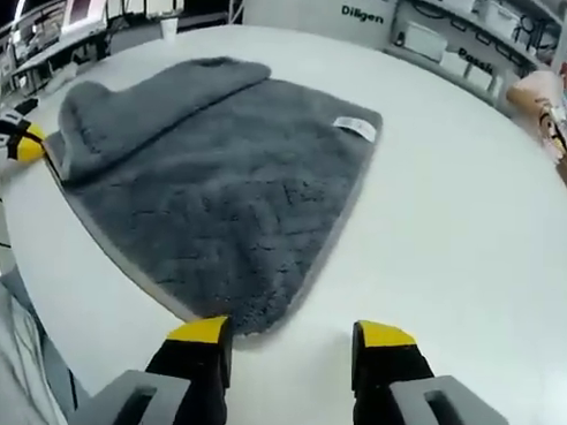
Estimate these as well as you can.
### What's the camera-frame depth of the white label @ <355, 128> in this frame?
26.5 cm

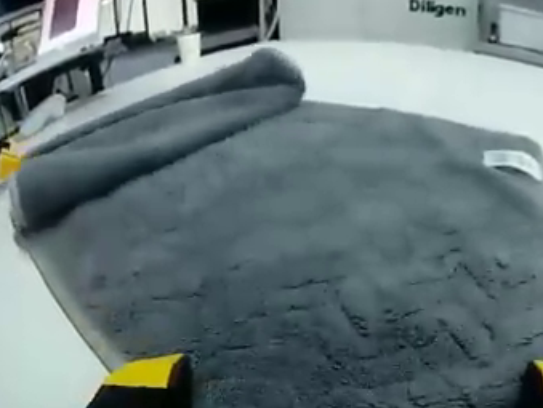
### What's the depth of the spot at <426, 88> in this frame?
43.3 cm

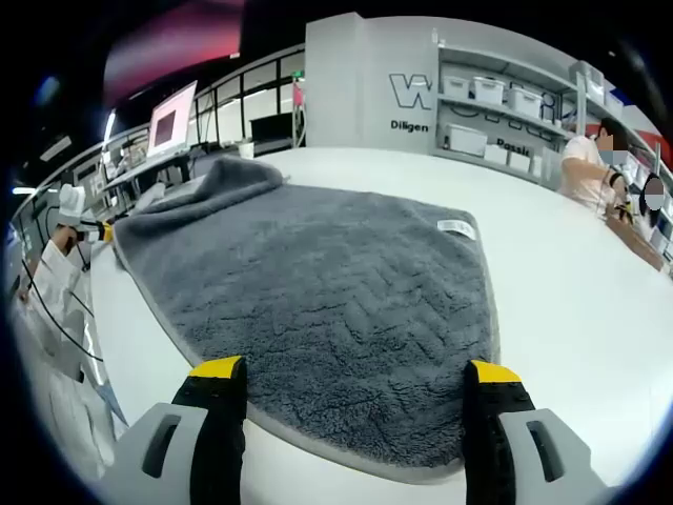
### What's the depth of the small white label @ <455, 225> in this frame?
25.8 cm

